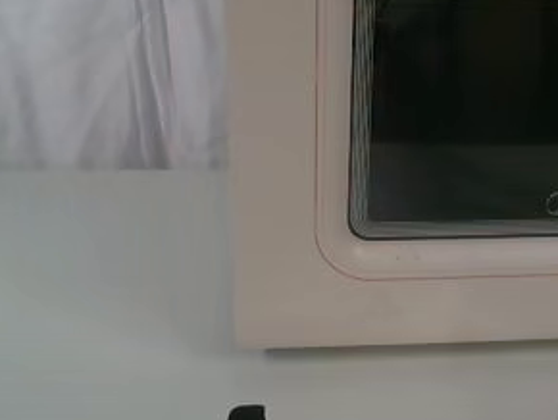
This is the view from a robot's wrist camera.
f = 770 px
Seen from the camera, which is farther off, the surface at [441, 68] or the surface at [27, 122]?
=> The surface at [27, 122].
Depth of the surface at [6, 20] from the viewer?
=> 662 mm.
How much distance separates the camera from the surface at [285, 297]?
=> 374 mm.
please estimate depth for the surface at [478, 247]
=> 365 mm.
